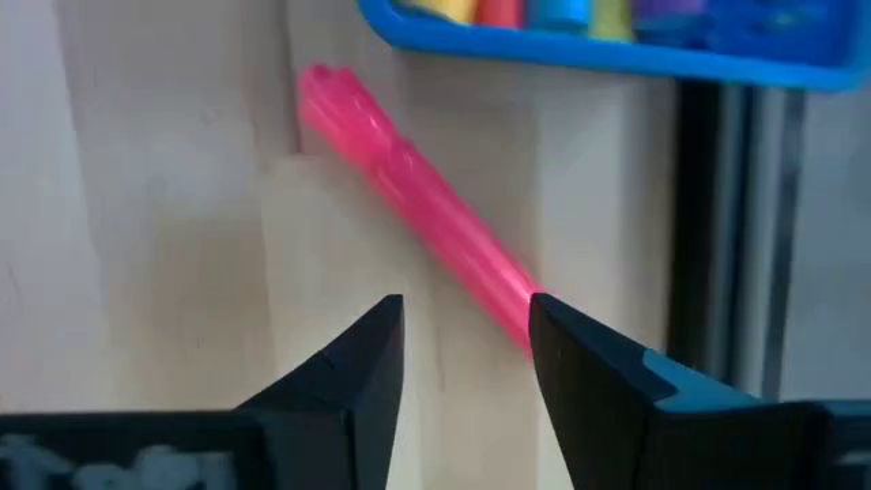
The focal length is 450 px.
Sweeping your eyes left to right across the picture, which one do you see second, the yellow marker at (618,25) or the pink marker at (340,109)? The yellow marker
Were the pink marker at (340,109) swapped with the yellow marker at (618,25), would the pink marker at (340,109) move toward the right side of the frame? Yes
